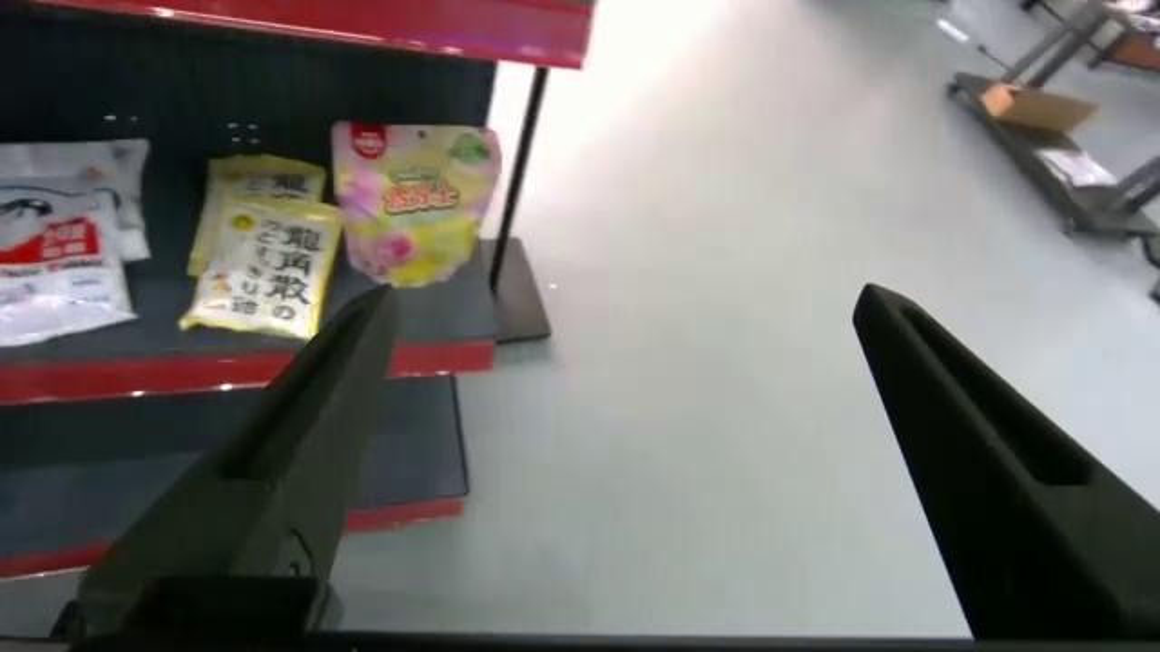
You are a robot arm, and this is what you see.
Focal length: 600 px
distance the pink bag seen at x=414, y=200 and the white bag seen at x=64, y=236 34.9 cm
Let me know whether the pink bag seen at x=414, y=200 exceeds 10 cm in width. Yes
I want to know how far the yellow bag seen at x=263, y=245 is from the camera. 68.3 cm
